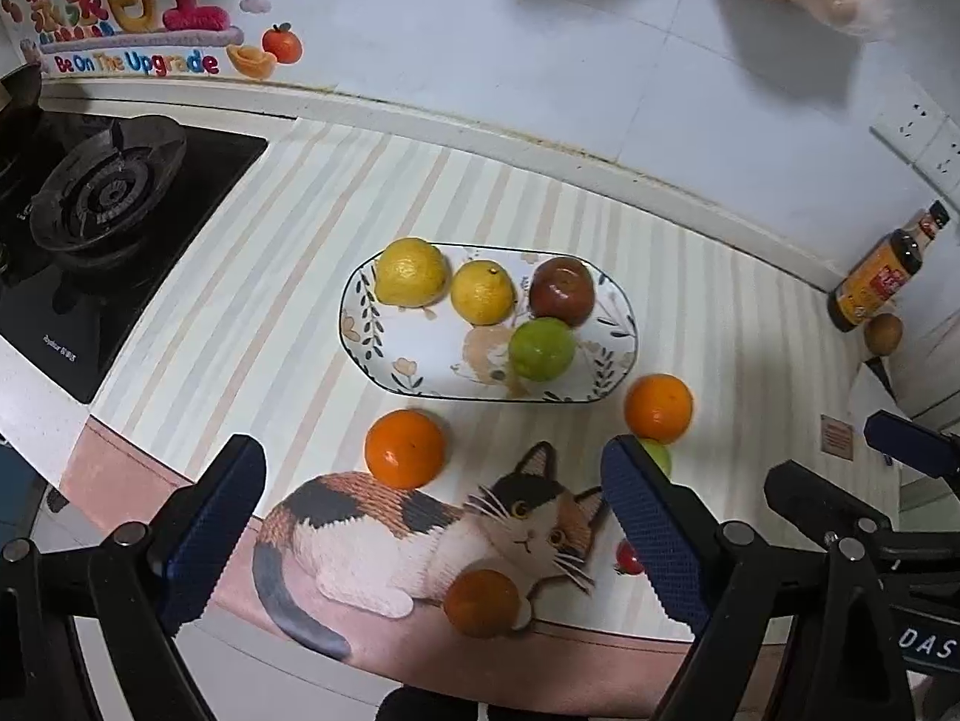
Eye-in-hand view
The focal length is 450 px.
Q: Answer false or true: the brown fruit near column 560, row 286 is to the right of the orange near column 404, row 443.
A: true
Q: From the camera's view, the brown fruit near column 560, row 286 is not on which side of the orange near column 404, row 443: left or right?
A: left
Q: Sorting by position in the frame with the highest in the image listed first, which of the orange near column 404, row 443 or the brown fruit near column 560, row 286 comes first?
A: the brown fruit
